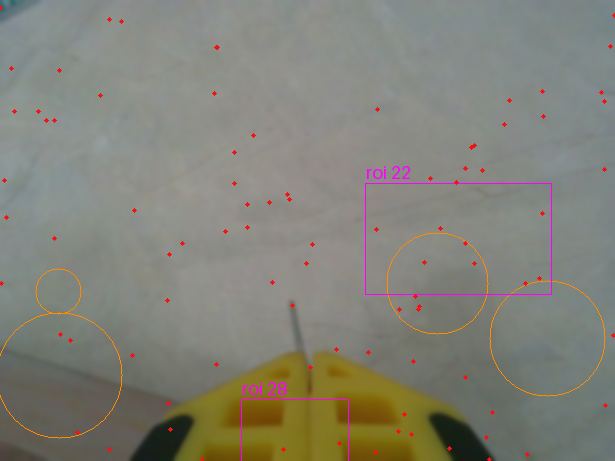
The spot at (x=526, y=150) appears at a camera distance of 14 cm.
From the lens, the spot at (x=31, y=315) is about 22 cm away.
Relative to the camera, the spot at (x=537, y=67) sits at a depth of 14 cm.
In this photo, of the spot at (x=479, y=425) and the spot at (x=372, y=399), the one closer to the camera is the spot at (x=372, y=399).
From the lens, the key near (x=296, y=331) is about 16 cm away.
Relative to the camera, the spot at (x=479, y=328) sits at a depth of 14 cm.
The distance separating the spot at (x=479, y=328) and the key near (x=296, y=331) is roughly 7 cm.
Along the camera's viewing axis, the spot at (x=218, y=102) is 19 cm out.
